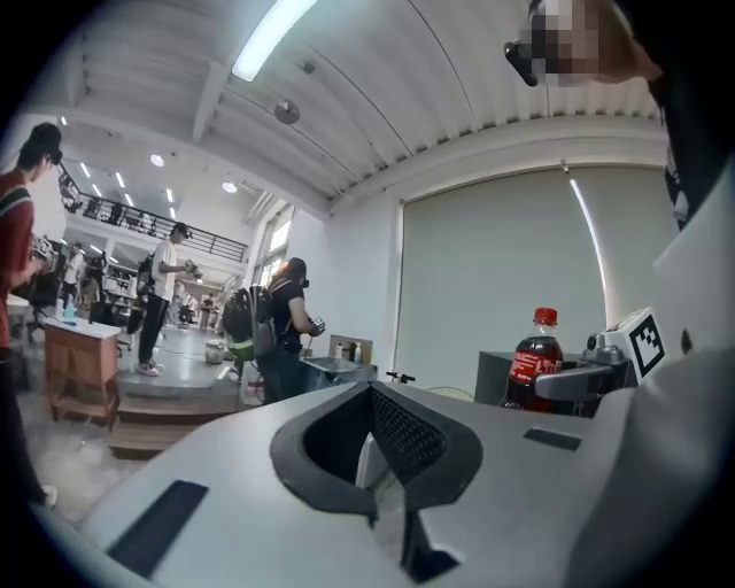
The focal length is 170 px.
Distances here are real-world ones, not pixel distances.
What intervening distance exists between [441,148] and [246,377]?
2.863 meters

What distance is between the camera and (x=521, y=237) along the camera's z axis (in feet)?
3.430

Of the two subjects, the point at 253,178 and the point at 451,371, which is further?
the point at 253,178

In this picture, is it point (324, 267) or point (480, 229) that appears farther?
point (324, 267)

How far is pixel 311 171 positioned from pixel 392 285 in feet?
5.462

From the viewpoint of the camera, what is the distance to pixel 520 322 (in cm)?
99.2

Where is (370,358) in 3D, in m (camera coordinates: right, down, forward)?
(0.026, 0.563, 1.470)

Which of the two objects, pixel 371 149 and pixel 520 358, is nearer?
pixel 520 358

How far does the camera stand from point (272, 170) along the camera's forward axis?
160.7 centimetres

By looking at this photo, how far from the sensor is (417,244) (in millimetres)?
1632

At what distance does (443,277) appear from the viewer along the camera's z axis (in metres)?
1.417

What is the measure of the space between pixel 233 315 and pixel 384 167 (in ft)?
6.527

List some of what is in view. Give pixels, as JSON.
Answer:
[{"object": "bottle", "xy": [536, 362]}]

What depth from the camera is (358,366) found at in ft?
4.234

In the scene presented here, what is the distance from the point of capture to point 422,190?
1598mm

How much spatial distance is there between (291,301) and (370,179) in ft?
5.486

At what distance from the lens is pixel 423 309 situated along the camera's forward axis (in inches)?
58.62

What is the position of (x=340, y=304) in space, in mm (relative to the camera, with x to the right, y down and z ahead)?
(-288, 106, 1841)
